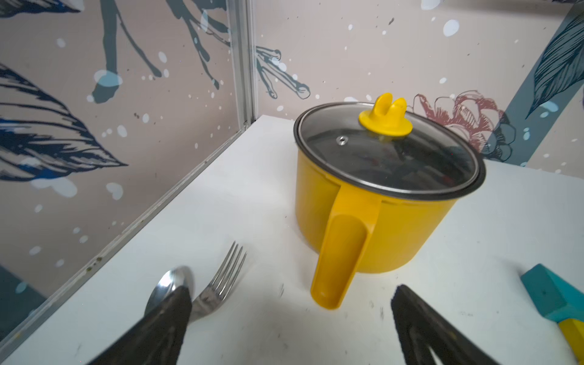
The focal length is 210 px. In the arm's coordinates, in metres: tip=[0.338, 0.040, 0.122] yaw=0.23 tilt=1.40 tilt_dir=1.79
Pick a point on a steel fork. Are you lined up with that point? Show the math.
Steel fork: at (220, 284)
Where the gripper would land, going straight down: below the picture
Gap right in the picture ~ -0.062 m
Gap up in the picture ~ 0.056 m
Picture right, in the arm's axes = (cos(yaw), sin(yaw)) = (cos(0.23), sin(0.23)) = (0.974, 0.228)
Picture up, in the arm's axes = (-sin(yaw), cos(yaw)) = (-0.228, 0.974)
Move = gap right * picture right + gap up * picture up = -0.062 * (0.974, 0.228) + 0.056 * (-0.228, 0.974) = (-0.073, 0.040) m
Goal = tip + move = (0.338, 0.040) + (-0.073, 0.040) = (0.265, 0.080) m
Length of the move = sqrt((-0.073)**2 + 0.040**2) = 0.083 m
Lined up (within 0.02 m)? 0.083 >= 0.02, so no
